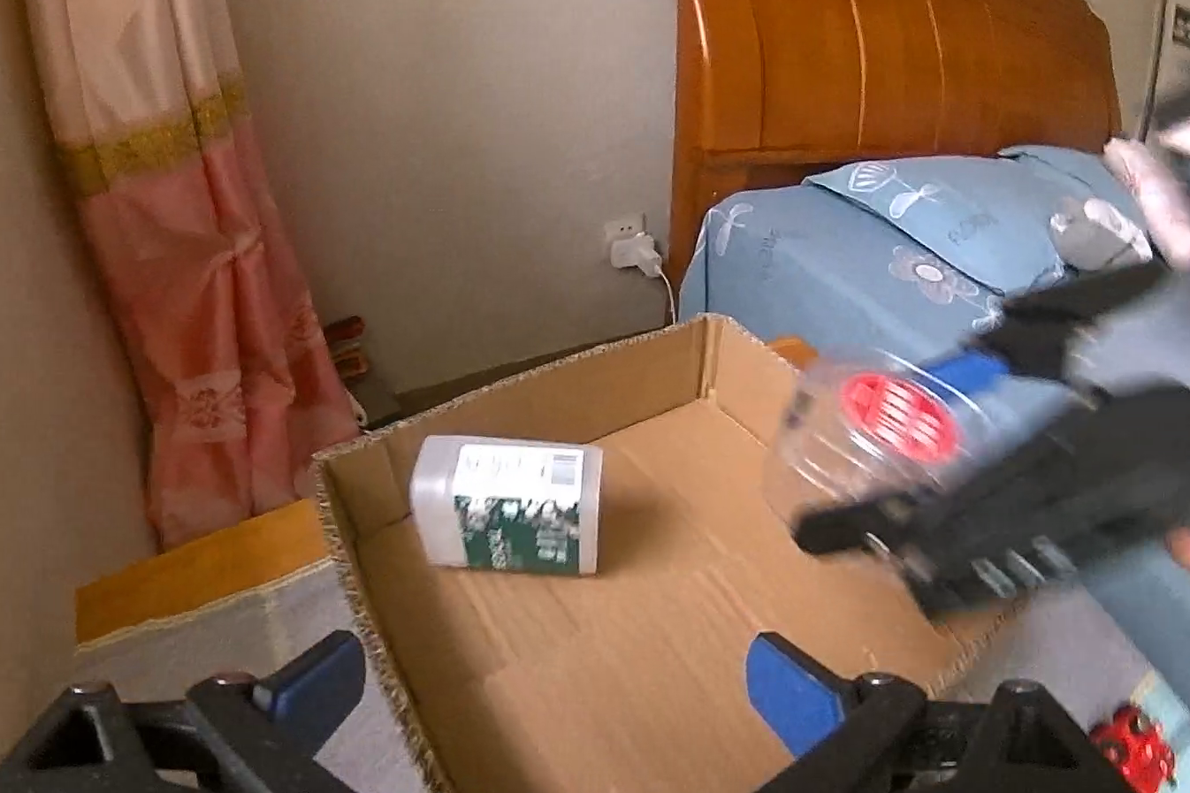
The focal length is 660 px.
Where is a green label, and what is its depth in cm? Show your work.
Position in the image: (507, 504)
Edges: (460, 531), (579, 538)
Size in the image = √((579 - 460)² + (538 - 531)²) = 119 px
Actual size ≈ 5.5 cm
Depth = focal length × actual size / size in the image = 660 × 5.5 / 119 = 30.5 cm
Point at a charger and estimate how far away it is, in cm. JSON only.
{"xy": [636, 247], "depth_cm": 121.2}
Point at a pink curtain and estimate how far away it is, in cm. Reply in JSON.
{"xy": [193, 243], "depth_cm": 61.5}
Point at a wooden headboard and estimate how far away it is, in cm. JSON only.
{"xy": [873, 23], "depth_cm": 90.5}
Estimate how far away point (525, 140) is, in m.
1.019
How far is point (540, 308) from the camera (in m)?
1.261
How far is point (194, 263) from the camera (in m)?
0.633
